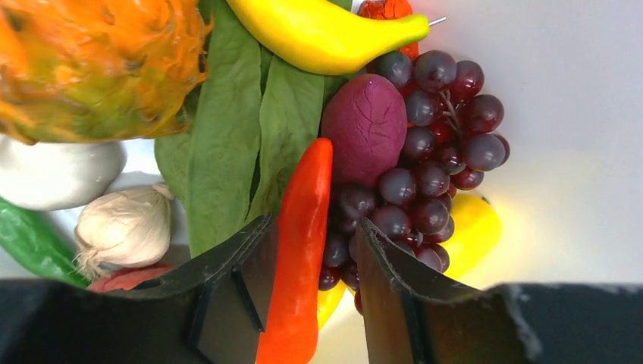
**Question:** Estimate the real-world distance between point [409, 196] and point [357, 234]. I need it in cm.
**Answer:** Approx. 5.7cm

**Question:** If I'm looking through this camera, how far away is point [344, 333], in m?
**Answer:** Approx. 0.260m

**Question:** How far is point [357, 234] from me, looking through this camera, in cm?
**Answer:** Approx. 13.0cm

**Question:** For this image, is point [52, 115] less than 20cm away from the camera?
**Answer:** Yes

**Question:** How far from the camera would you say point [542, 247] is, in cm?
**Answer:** Approx. 21.6cm

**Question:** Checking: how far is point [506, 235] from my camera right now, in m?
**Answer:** Approx. 0.241m

